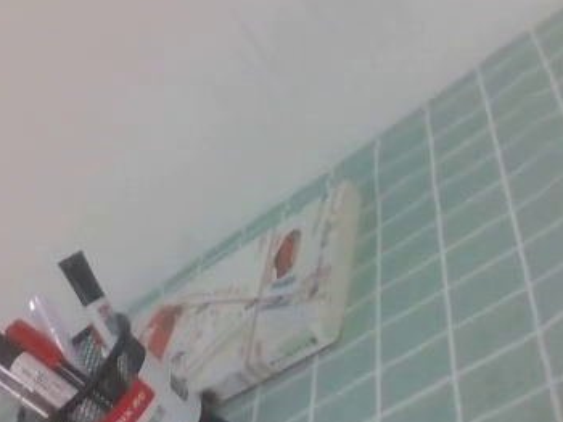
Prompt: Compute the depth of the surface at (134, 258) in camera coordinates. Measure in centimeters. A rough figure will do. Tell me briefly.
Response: The z-distance from the camera to the surface at (134, 258) is 91 centimeters.

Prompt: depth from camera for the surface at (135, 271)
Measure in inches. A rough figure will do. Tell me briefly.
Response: The surface at (135, 271) has a depth from the camera of 36 inches.

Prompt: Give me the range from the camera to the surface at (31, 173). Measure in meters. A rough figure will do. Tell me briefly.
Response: The distance between the lens and the surface at (31, 173) is 0.87 meters.

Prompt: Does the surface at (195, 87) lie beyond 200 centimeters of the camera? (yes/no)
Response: no

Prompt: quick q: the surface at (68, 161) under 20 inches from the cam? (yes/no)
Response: no

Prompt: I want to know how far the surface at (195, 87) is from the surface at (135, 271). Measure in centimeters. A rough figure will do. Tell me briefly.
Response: The real-world distance between the surface at (195, 87) and the surface at (135, 271) is approximately 20 centimeters.

